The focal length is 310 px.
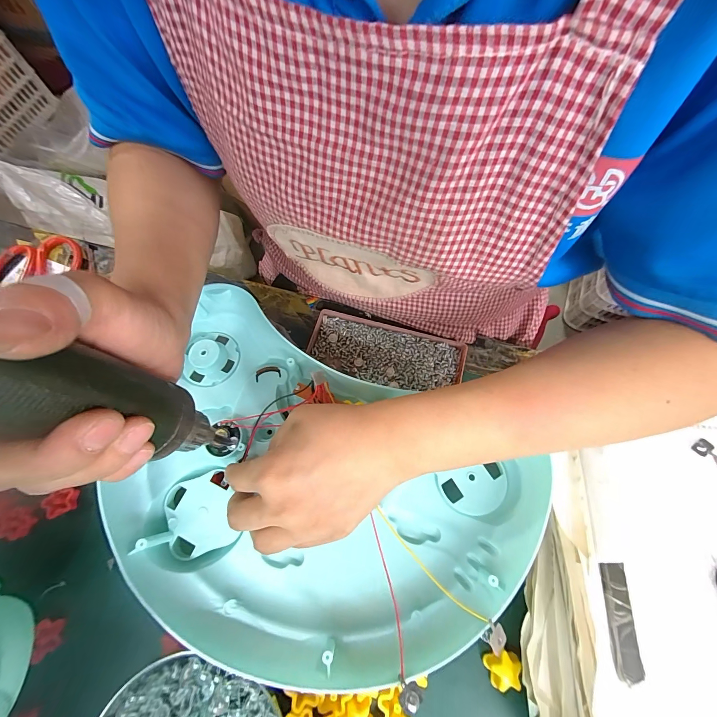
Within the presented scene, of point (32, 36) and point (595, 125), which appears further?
point (32, 36)

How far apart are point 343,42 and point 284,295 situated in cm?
26.8

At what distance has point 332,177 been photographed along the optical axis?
15.8 centimetres

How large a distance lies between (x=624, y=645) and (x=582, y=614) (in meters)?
0.044

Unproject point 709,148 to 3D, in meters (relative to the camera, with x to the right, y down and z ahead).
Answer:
(0.140, -0.084, 0.122)

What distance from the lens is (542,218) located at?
0.148 m

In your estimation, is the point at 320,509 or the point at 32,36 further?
the point at 32,36

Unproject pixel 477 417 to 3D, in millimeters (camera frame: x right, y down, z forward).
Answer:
(68, 34, 175)

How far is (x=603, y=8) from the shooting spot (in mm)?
98

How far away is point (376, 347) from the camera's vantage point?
0.329 meters

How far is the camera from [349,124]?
0.140 metres

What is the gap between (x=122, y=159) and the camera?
231 mm

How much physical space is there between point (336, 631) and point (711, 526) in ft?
0.967

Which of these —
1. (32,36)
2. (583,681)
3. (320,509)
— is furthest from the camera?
(32,36)

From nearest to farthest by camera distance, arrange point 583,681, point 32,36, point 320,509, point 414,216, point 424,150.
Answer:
point 424,150, point 414,216, point 320,509, point 583,681, point 32,36

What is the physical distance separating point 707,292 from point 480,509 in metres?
0.185

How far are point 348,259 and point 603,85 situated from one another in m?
0.156

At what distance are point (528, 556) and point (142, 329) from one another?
25.8 centimetres

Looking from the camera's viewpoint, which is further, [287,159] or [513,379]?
[513,379]

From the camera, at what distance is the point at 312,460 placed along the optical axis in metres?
0.180

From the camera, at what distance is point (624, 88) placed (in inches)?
4.19

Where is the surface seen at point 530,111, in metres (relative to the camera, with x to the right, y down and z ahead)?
(0.067, -0.096, 0.119)

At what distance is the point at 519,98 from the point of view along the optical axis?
117 millimetres
